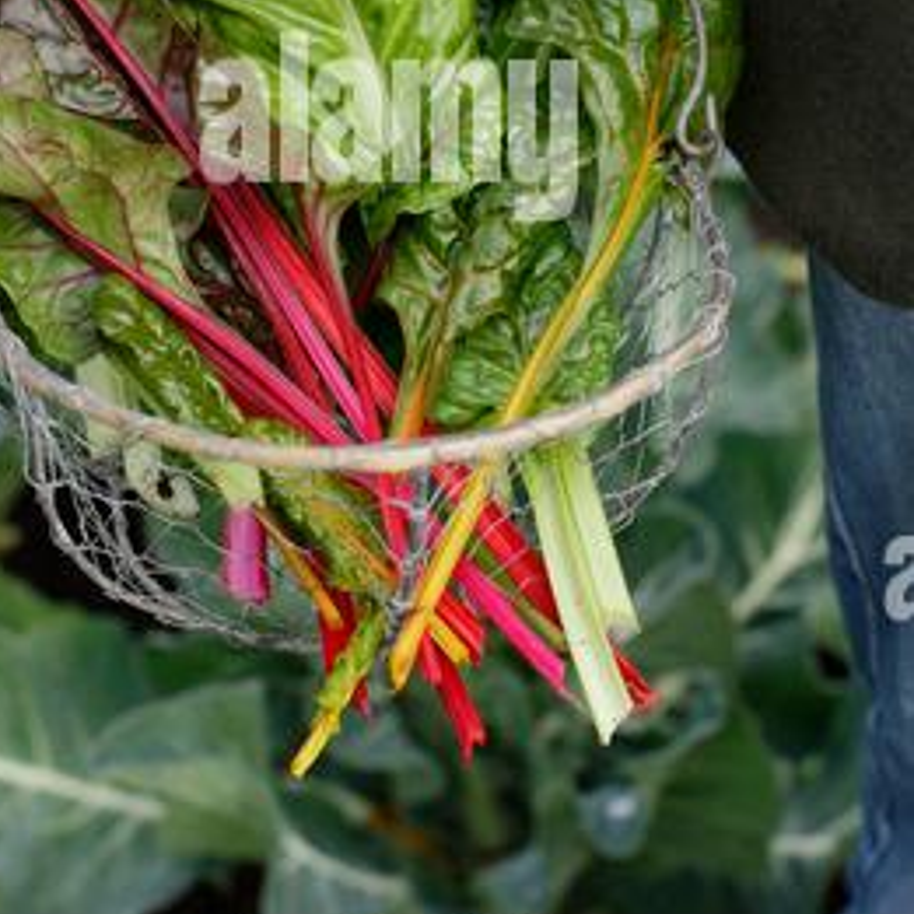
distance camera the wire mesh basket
Roughly 122 centimeters.

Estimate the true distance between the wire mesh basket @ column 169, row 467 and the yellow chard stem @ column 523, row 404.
Roughly 12 centimeters.

